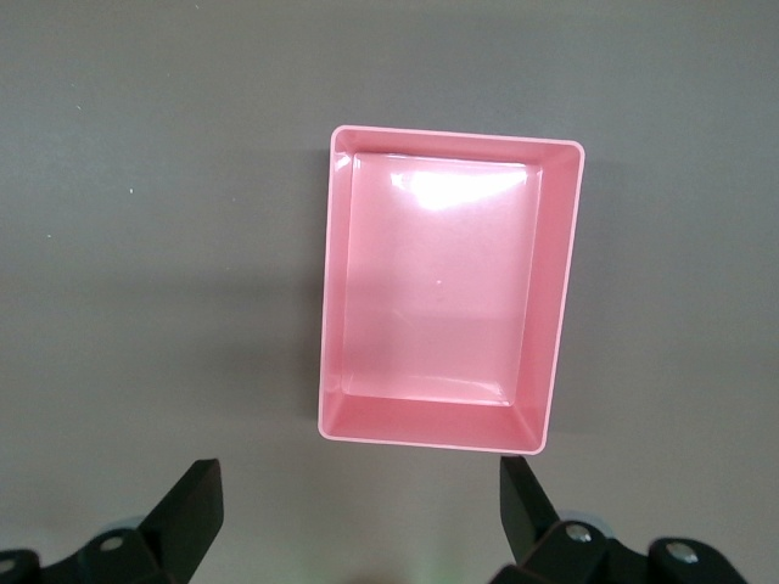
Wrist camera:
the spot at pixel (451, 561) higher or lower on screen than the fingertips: lower
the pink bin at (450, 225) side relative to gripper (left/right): right
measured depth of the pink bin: 55 cm
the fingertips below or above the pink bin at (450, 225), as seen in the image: below
